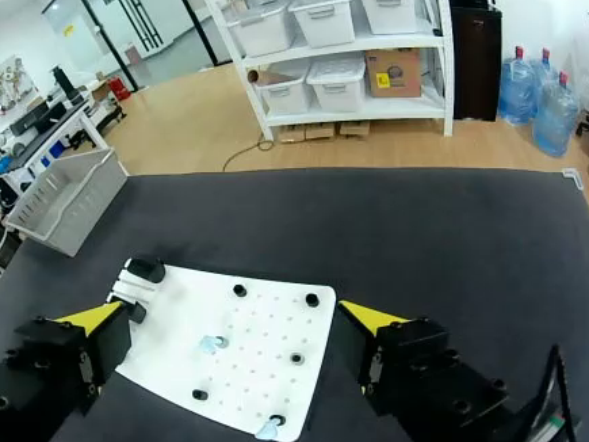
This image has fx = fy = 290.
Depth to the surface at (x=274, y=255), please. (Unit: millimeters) The depth is 335 millimeters.
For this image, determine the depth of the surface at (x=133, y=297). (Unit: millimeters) The surface at (x=133, y=297) sits about 325 millimeters away.
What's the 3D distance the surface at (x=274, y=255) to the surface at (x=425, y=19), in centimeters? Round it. It comes to 175 centimeters.
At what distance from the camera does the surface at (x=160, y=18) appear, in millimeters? It's 2739 millimeters away.
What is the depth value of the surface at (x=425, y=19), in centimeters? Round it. Roughly 127 centimeters.
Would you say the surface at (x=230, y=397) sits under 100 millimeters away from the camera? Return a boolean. false
